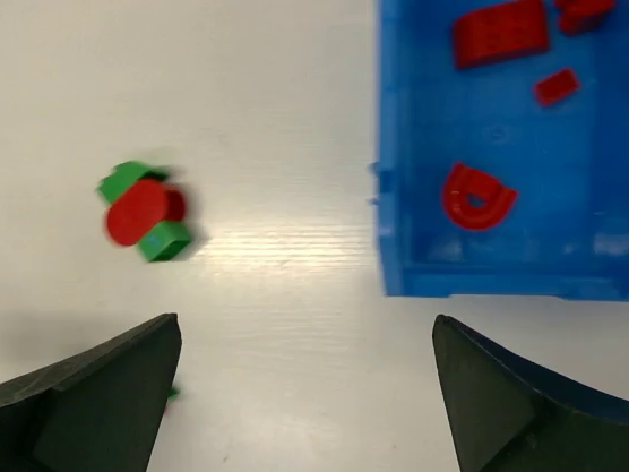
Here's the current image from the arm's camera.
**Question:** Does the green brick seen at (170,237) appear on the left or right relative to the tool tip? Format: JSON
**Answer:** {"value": "left"}

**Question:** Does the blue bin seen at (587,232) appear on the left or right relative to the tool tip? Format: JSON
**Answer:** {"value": "right"}

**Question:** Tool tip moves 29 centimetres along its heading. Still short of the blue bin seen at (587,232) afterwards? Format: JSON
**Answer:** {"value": false}

